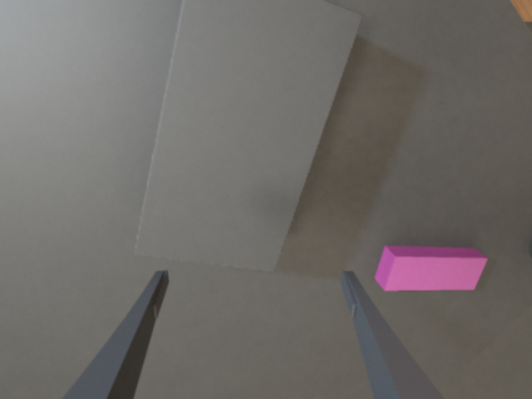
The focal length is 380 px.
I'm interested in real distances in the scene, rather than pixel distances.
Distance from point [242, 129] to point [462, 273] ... 316 millimeters
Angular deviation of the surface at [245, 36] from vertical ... 90°
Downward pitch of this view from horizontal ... 62°
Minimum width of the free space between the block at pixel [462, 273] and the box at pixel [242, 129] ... 145 millimeters
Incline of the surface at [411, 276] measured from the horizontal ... 0°
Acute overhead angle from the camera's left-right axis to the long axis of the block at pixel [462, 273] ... 9°
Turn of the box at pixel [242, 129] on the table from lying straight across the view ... 73°
